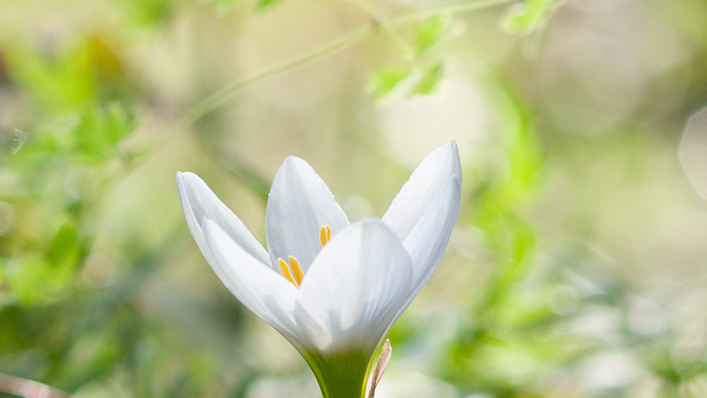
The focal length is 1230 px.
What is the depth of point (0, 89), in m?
0.33
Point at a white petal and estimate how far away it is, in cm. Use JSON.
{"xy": [432, 235], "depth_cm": 17.1}
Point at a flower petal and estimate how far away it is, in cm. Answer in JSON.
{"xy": [354, 289], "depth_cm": 16.9}
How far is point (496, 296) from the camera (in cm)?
24.4
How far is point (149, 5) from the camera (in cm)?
26.6
